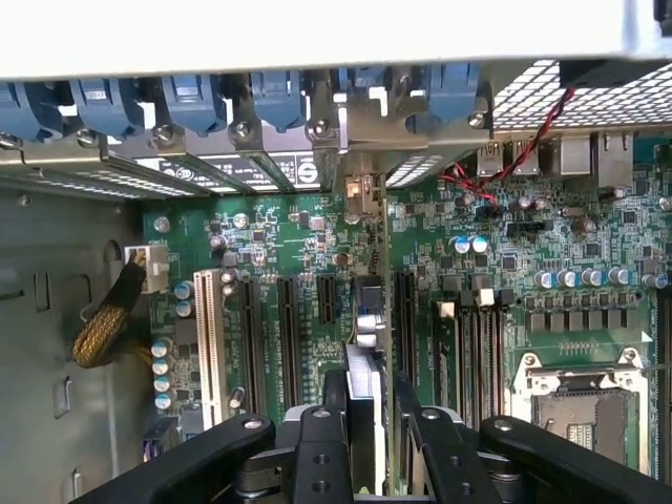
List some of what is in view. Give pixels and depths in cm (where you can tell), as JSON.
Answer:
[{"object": "gpu", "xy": [361, 335]}, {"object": "green motherboard", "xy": [295, 240], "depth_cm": 21.9}]

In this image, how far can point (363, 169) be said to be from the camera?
14.4 centimetres

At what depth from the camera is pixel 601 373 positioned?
0.216m

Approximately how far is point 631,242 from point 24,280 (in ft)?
0.919

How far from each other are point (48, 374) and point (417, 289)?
0.549 ft

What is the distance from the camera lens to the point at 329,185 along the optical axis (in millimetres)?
198

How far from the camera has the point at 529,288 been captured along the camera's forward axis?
0.221 metres

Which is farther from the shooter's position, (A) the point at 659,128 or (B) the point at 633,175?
(B) the point at 633,175

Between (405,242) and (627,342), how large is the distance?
13.4cm

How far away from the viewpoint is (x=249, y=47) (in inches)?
2.56

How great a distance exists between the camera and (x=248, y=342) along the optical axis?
217 mm

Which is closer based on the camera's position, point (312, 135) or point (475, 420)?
point (312, 135)

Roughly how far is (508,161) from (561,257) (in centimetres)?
6.2

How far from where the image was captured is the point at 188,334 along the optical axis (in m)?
0.216

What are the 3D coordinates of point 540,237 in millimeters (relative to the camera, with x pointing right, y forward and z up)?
(110, 220, 10)

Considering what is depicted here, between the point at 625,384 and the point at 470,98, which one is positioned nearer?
the point at 470,98

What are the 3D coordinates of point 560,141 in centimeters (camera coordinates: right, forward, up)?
(10.4, 18.9, 5.3)

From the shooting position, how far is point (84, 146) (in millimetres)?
107
